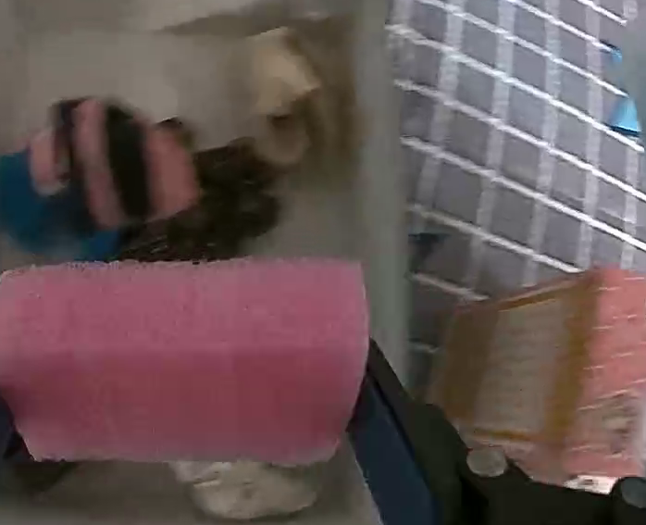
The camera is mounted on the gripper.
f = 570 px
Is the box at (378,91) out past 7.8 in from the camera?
yes
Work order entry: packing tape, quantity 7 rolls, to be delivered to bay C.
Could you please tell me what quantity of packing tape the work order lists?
The work order lists 7 rolls of packing tape.
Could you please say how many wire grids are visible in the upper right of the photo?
There is one wire grid in the upper right.
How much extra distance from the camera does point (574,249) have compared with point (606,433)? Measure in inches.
7
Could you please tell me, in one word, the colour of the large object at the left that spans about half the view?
Pink
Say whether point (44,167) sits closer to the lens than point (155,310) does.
no
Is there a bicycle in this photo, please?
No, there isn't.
